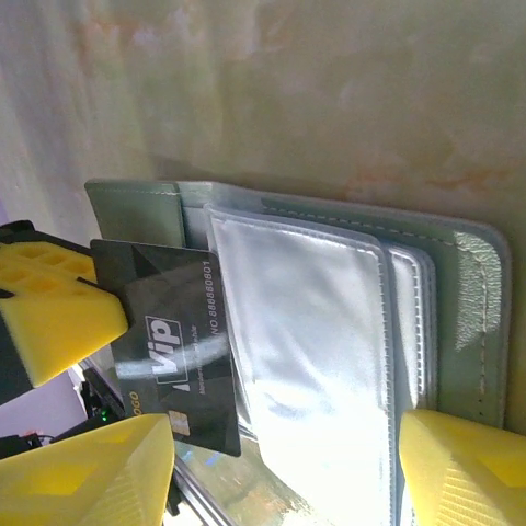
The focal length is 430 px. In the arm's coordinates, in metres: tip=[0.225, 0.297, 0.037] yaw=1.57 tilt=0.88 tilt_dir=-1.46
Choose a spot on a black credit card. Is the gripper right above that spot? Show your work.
Black credit card: pixel (171, 342)
Going straight down, the gripper lands at: (347, 389)
Offset right in the picture ≈ -0.072 m
Offset up in the picture ≈ -0.022 m, ignoring height (the point only appears above the landing spot because of the viewpoint)
Picture right, in the arm's axes = (cos(yaw), sin(yaw)) = (cos(1.57), sin(1.57)) = (0.001, 1.000)
Picture up, in the arm's axes = (-sin(yaw), cos(yaw)) = (-1.000, 0.001)
Move = offset right × picture right + offset up × picture up = -0.072 × (0.001, 1.000) + (-0.022) × (-1.000, 0.001) = (0.022, -0.072) m
New position = tip + move = (0.225, 0.297) + (0.022, -0.072) = (0.247, 0.225) m
Distance to move = √(0.022² + (-0.072)²) = 0.075 m
Lined up (within 0.02 m)? 0.075 ≥ 0.02, so no
